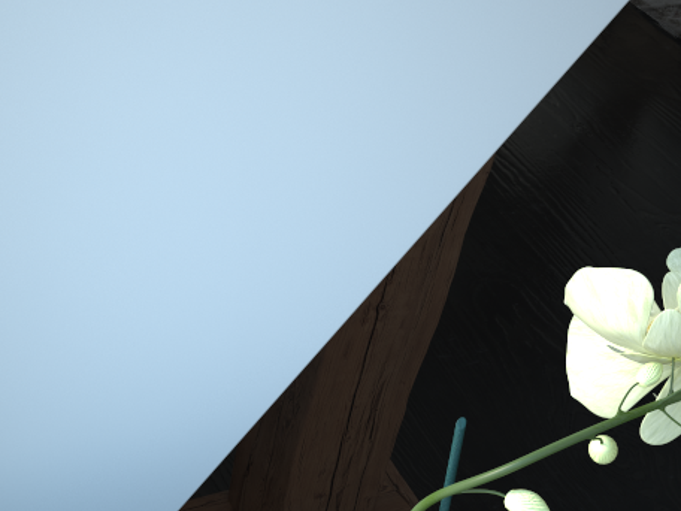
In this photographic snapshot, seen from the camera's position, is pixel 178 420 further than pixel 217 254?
Yes

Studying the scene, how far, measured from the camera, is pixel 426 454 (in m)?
2.18

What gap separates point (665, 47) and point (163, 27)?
9.75 ft

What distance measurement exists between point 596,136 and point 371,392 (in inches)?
60.5

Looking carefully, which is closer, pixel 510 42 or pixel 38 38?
pixel 38 38

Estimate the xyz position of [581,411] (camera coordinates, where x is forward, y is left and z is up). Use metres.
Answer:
(2.30, -0.42, -0.27)

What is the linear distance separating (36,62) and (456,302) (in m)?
2.00

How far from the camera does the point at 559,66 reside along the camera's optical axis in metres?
0.68

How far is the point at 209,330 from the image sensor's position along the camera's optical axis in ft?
2.24

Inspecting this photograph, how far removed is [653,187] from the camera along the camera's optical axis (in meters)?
2.87

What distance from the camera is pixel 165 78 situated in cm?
58

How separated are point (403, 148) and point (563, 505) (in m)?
1.55

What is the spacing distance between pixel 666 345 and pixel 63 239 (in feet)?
1.22

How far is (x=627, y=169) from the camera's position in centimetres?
292

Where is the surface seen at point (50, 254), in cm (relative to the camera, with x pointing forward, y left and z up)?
(61, 13, 0)

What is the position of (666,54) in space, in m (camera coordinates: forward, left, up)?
(3.35, -0.80, 0.49)

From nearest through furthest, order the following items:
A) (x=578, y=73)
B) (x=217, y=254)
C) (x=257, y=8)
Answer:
(x=257, y=8)
(x=217, y=254)
(x=578, y=73)

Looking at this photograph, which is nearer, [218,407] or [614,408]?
[614,408]

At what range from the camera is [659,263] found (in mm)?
2655

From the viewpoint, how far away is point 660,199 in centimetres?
284

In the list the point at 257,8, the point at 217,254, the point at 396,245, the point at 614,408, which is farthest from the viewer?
the point at 396,245

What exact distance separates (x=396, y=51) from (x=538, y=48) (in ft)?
0.27

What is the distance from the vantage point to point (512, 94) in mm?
681
